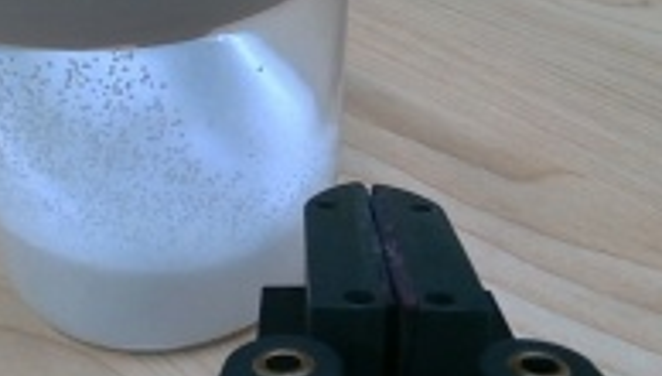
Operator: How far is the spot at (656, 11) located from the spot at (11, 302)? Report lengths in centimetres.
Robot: Somewhere around 22.0 centimetres.
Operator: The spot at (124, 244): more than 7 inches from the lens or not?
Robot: no
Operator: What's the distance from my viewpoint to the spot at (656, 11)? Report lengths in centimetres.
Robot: Approximately 25.6 centimetres.
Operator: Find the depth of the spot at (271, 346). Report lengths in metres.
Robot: About 0.075 metres.
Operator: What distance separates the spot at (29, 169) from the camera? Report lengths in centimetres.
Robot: Roughly 11.4 centimetres from the viewpoint.
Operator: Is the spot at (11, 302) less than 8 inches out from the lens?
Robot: yes
